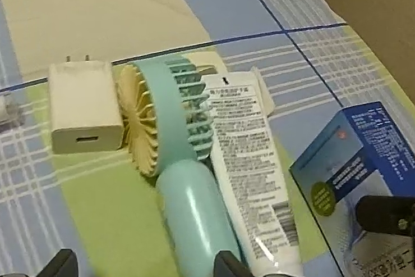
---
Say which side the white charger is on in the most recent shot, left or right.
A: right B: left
B

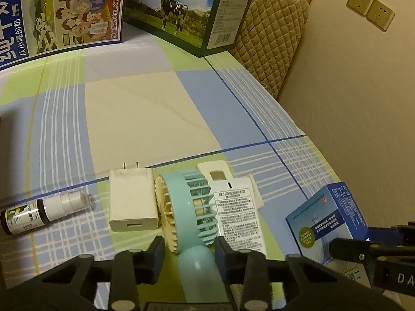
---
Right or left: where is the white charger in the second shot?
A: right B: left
B

